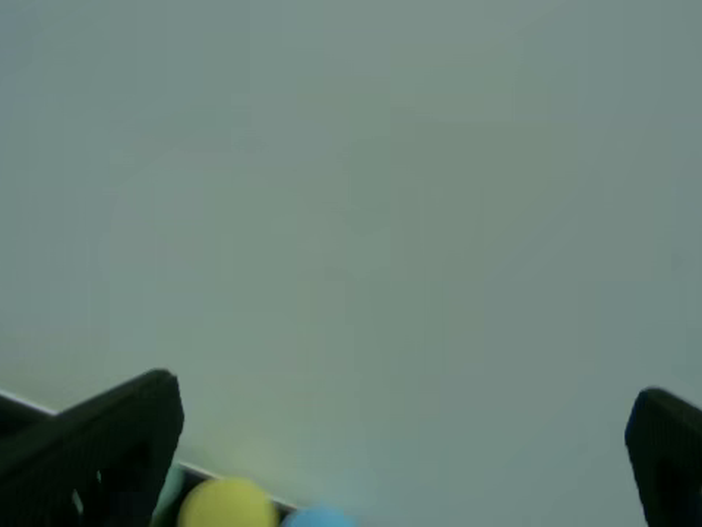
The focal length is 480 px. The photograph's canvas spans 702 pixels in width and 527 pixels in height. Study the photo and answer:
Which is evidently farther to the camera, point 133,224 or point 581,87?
point 133,224

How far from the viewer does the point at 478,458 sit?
406mm

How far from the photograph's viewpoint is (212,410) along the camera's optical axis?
428 mm

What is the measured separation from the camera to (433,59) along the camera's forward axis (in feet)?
1.185

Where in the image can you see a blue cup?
(318, 516)

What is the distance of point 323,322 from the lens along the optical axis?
0.400m

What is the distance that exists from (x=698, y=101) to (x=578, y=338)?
21.2cm

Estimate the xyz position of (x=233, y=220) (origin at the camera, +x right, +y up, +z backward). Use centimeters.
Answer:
(-9.6, 3.5, -39.7)

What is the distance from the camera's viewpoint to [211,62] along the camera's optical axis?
377mm

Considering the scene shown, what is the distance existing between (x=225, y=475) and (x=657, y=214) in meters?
0.444

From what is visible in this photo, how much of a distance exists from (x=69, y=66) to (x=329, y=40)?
21.1 cm

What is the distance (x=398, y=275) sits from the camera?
38.9cm

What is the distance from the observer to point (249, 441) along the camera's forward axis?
1.412 feet

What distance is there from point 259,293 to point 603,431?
12.52 inches

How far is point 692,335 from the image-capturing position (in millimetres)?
389

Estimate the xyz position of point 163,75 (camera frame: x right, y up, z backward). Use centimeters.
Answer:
(-14.8, 14.9, -38.3)

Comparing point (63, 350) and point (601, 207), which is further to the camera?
point (63, 350)

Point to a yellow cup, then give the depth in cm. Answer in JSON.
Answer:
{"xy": [227, 504], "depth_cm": 41.4}
